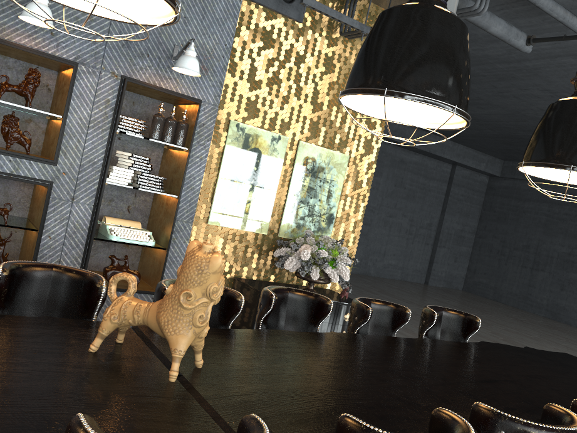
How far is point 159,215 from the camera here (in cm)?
540

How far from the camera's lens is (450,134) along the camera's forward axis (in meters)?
15.1

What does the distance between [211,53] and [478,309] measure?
36.5ft

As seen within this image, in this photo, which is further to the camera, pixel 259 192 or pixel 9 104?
pixel 259 192

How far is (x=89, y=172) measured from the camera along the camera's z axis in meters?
4.68

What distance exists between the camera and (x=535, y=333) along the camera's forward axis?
1207 centimetres

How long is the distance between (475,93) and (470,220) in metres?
8.32

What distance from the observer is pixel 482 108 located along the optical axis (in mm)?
11383

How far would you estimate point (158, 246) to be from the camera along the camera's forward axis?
5128 millimetres

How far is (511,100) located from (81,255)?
27.5 ft

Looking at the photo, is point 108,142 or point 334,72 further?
point 334,72

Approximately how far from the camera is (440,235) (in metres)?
17.2

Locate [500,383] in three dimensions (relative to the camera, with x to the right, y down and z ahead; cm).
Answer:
(119, 93, 310)

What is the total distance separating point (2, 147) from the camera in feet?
15.7

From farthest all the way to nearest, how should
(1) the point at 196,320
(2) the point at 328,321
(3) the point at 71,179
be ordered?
(2) the point at 328,321 > (3) the point at 71,179 > (1) the point at 196,320

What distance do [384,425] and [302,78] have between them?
178 inches

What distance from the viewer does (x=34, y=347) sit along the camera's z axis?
2.04 metres

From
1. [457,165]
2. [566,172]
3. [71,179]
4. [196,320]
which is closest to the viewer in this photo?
[196,320]

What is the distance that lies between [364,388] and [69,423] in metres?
1.50

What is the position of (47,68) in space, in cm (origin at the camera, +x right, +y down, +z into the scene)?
(-214, -131, 494)

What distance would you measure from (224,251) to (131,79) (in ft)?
6.47

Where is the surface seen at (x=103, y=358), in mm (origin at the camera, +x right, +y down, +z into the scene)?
(-699, 535, 2093)

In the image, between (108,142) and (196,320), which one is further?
(108,142)
